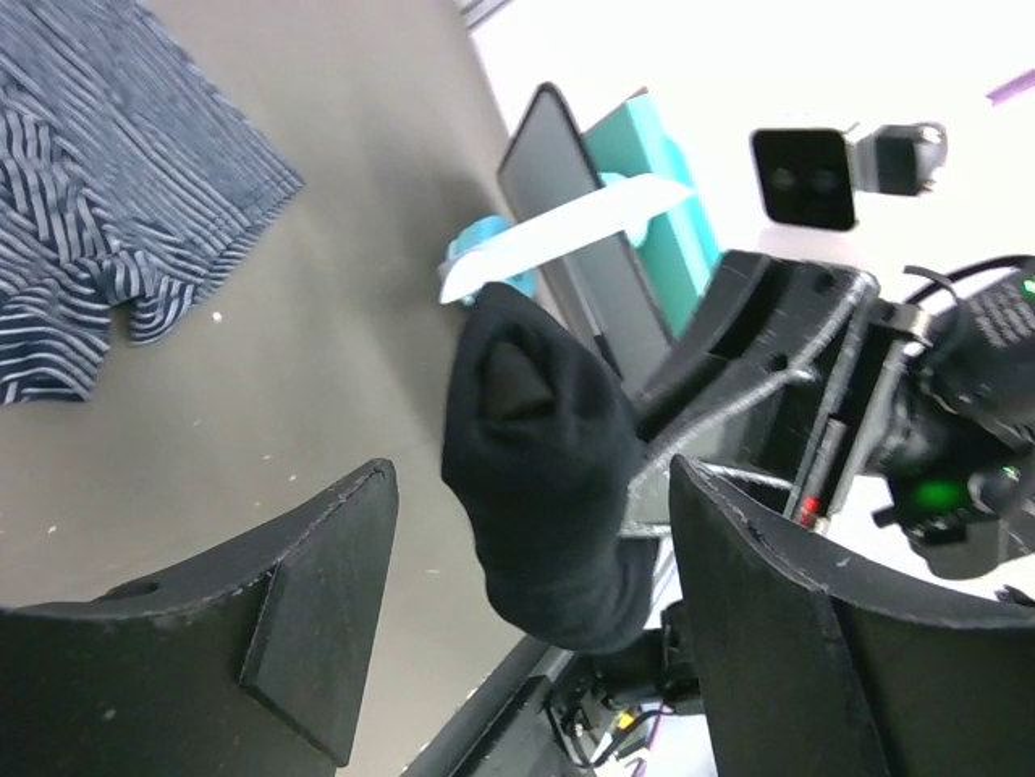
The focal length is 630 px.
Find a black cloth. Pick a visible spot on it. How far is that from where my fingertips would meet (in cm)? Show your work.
Where the fingertips would meet: at (529, 471), depth ≈ 14.9 cm
Black cloth: at (537, 468), depth ≈ 15.1 cm
Forward = object depth − fingertip depth = 15.1 − 14.9 = 0.2 cm
Right of the fingertips ≈ 0.2 cm
Down from the fingertips ≈ 0.0 cm
Total distance = √(forward² + right² + down²) = √(0.2² + 0.2² + 0.0²) = 0.3 cm
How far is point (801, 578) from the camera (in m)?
0.078
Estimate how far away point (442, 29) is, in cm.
75.2
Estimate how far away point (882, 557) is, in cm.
67.7
